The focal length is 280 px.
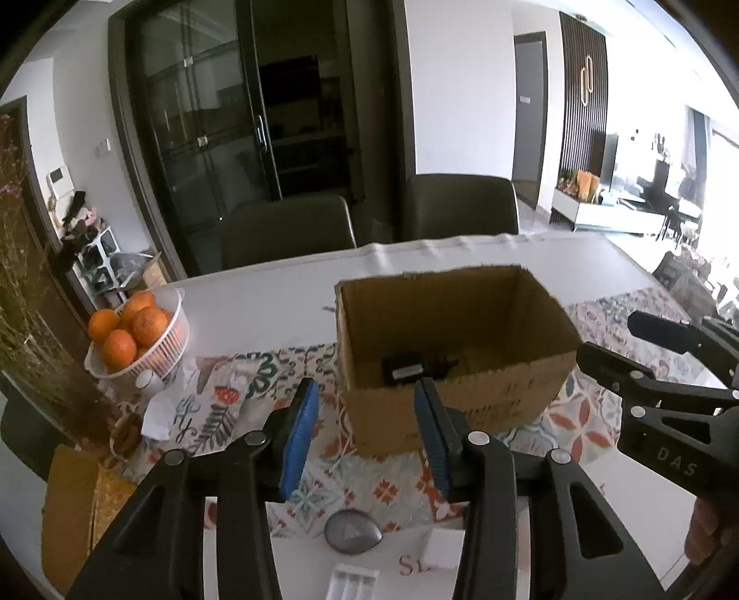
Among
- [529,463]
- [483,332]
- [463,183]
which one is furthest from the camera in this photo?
[463,183]

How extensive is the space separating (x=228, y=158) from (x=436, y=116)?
1.09 m

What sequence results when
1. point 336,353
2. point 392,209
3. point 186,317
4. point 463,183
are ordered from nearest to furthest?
point 336,353, point 186,317, point 463,183, point 392,209

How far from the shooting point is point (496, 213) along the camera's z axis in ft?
2.61

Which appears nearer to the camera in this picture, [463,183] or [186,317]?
[186,317]

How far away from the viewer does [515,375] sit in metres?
0.21

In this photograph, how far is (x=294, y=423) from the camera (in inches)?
3.29

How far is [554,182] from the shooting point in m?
2.14

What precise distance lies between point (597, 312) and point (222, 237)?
915 millimetres

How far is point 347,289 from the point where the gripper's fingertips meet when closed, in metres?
0.19

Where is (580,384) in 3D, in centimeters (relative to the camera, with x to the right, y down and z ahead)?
(32.9, 10.8, 33.5)

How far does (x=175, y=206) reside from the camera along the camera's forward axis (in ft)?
4.32

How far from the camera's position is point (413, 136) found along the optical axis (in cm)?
118.3

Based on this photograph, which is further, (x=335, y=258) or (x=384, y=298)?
(x=335, y=258)

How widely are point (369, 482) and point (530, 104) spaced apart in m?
3.76

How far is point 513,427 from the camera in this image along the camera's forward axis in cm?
30.0

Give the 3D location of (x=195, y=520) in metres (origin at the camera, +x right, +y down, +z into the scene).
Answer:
(-0.044, 0.054, 0.049)

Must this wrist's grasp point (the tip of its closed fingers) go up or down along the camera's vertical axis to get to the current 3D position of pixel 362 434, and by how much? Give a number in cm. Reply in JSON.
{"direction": "down", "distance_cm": 7.6}

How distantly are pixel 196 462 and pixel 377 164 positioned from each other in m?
1.67

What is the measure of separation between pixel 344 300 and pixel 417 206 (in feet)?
1.98

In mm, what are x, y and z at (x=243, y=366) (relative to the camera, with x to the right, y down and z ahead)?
(-176, 75, 376)

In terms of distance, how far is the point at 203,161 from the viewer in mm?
1200

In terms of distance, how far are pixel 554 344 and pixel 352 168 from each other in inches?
61.31

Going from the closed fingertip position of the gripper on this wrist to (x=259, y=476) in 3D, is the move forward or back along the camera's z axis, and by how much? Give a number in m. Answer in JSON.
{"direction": "back", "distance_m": 0.069}

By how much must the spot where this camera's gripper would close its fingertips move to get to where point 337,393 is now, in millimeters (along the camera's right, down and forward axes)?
(-40, 75, 248)

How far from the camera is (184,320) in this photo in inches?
19.00

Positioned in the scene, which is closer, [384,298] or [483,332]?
[384,298]
